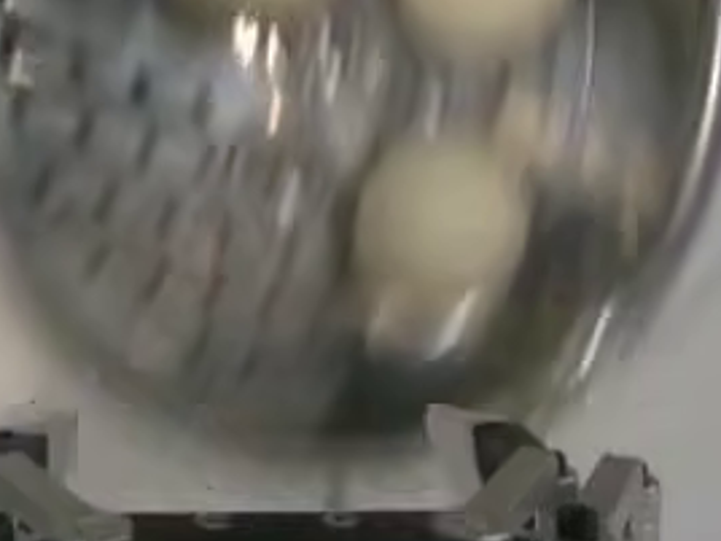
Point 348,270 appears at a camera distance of 37.0 cm.
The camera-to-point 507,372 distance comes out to 34.4 cm.
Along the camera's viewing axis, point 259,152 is 34.2 cm out.
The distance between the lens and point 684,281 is 64.7 cm.
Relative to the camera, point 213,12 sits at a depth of 31.5 cm.
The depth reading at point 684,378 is 62.2 cm.
